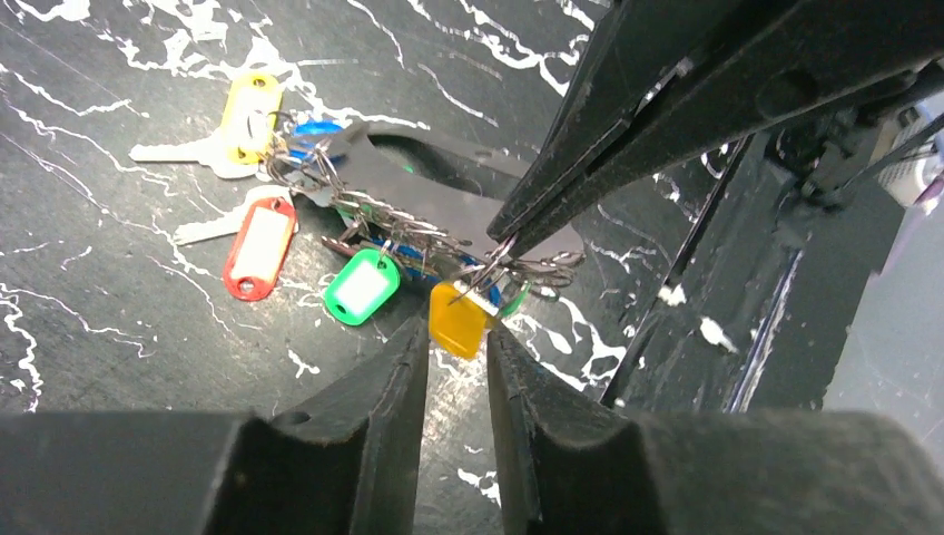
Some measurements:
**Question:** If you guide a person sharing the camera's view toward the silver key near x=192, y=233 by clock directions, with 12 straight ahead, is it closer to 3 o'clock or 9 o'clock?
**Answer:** 9 o'clock

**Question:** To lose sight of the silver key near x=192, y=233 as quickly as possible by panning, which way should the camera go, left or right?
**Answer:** right

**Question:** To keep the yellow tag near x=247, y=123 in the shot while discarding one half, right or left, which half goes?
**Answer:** right

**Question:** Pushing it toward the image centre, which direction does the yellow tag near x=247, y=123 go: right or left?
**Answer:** right

